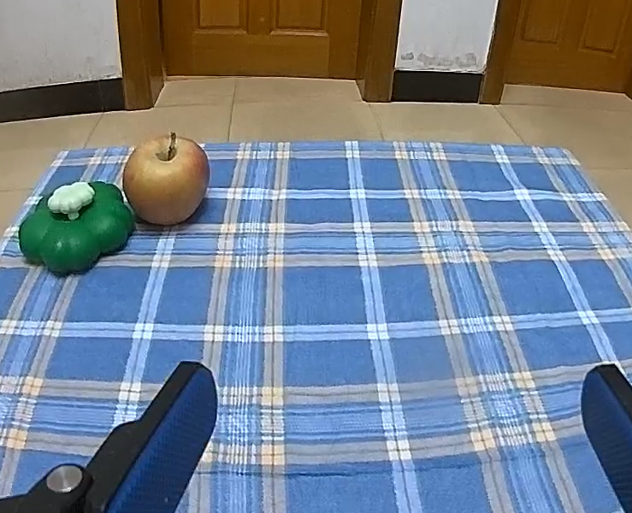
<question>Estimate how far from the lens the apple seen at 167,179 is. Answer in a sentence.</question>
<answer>Judging by eye, the apple seen at 167,179 is 0.376 m from the camera.</answer>
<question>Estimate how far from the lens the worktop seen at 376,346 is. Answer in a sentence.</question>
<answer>Judging by eye, the worktop seen at 376,346 is 0.319 m from the camera.</answer>
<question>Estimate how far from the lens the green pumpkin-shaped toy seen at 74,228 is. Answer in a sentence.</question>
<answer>Judging by eye, the green pumpkin-shaped toy seen at 74,228 is 0.364 m from the camera.</answer>
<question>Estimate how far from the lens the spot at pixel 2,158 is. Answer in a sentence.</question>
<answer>Judging by eye, the spot at pixel 2,158 is 1.572 m from the camera.</answer>
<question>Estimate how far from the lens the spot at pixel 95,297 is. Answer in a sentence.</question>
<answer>Judging by eye, the spot at pixel 95,297 is 0.346 m from the camera.</answer>
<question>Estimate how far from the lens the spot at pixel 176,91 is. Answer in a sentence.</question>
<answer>Judging by eye, the spot at pixel 176,91 is 1.915 m from the camera.</answer>
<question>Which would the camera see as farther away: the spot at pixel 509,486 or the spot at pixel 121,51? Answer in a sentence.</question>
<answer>Looking at the spot at pixel 509,486 and the spot at pixel 121,51, the one further back is the spot at pixel 121,51.</answer>
